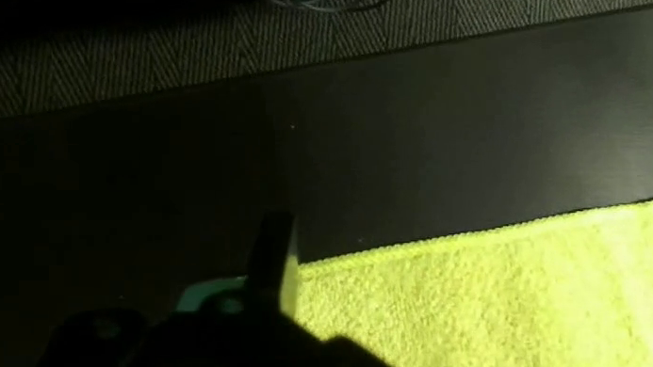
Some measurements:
Prompt: The point at (x=277, y=49) and the cloth at pixel (x=483, y=316): which one is nearer to the camera?
Response: the cloth at pixel (x=483, y=316)

Prompt: What's the distance from my viewpoint to the point at (x=260, y=140)? (Unit: m) Roughly is fine.
Response: 0.25 m

Prompt: How far off is the point at (x=363, y=135) from whoever took this picture? (Unit: m) Roughly is fine.
Response: 0.26 m

Prompt: Tell me how far into the scene the point at (x=146, y=205) sits, measured from the camera. (Unit: m) Roughly is fine.
Response: 0.24 m

Prompt: From where this photo was taken, how far away is the point at (x=375, y=176)? (Unit: m) Roughly is fine.
Response: 0.26 m

Prompt: Need depth of the point at (x=404, y=355) from the camera. (Unit: m) Roughly is fine.
Response: 0.27 m

